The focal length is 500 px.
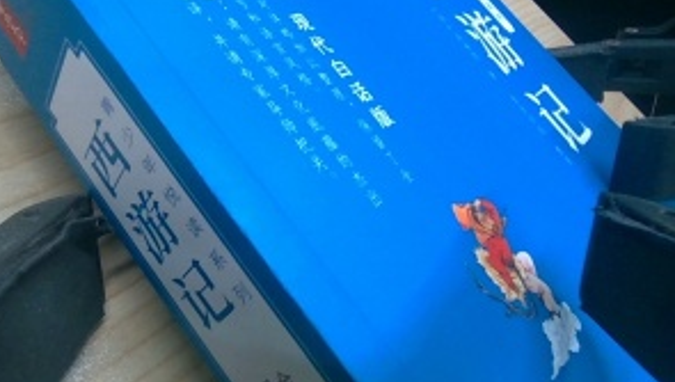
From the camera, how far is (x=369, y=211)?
0.247ft

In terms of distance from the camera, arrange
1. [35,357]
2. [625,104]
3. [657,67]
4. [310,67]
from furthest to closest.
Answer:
[625,104]
[657,67]
[310,67]
[35,357]

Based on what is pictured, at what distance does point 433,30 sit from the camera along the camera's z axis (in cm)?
14.2

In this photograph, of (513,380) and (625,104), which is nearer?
(513,380)

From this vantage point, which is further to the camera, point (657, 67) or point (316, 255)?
point (657, 67)

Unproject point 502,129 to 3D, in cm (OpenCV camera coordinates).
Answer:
(4.3, -1.6, 13.6)

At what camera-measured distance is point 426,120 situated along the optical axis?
0.102 meters

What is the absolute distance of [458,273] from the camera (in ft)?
0.291

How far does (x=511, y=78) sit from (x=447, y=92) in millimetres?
49

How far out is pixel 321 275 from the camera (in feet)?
0.209

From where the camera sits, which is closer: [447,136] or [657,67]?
[447,136]

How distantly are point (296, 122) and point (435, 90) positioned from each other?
0.042 metres

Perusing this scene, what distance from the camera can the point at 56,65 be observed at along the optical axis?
0.070 metres

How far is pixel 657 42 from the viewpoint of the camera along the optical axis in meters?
0.204

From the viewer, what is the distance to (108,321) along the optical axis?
0.093 metres

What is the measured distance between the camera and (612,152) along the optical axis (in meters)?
0.172

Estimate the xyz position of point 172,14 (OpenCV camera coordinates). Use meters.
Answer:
(-0.025, -0.027, 0.074)

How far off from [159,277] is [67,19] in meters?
0.043

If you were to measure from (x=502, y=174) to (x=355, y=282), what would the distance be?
0.063 metres

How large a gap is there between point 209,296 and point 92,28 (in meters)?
0.042

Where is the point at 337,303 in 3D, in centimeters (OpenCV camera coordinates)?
(0.0, 1.4, 6.3)

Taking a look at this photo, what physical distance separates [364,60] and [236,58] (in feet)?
0.105

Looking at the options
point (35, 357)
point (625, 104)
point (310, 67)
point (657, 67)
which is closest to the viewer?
point (35, 357)
